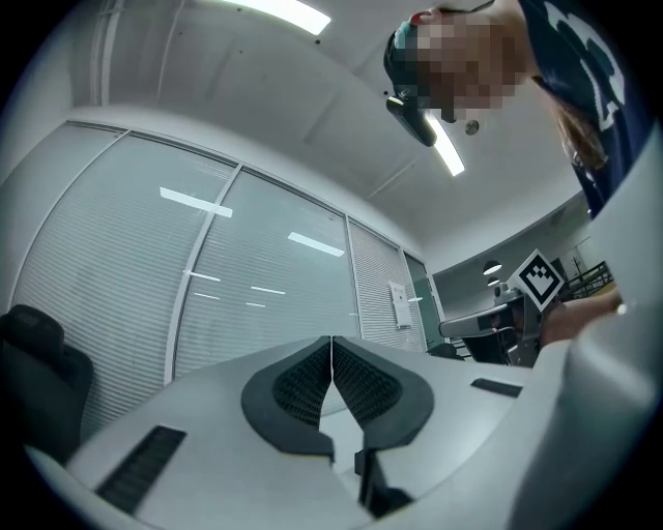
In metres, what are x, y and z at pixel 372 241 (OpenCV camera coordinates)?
(0.468, -0.251, 1.746)

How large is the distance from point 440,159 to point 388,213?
137.1 centimetres

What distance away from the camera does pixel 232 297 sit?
26.54 inches

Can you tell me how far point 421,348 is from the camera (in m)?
1.52

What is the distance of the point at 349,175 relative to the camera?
224.6 cm

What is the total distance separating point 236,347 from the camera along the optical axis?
0.60m

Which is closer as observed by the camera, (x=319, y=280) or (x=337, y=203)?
(x=319, y=280)

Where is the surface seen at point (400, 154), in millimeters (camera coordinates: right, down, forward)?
(1103, -1748, 2093)

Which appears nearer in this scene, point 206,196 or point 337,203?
point 206,196

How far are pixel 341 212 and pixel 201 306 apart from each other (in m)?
1.39

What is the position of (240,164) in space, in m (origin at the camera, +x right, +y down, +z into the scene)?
(-0.691, -0.762, 0.979)

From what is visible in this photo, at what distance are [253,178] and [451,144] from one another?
6.726 ft

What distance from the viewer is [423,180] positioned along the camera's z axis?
8.110ft

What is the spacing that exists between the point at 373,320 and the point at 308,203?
1142mm

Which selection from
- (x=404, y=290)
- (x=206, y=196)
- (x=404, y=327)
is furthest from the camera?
(x=404, y=290)

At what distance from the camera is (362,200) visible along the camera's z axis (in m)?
2.07

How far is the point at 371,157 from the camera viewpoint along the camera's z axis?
2147mm

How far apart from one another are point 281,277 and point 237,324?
1.139 feet

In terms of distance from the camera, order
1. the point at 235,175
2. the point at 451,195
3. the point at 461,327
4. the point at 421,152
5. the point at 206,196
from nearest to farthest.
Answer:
the point at 461,327, the point at 206,196, the point at 235,175, the point at 421,152, the point at 451,195

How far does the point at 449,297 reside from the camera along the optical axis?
17.246 feet

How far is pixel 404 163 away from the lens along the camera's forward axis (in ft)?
7.28

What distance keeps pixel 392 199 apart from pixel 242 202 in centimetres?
276.6

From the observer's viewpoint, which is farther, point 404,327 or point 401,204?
point 401,204
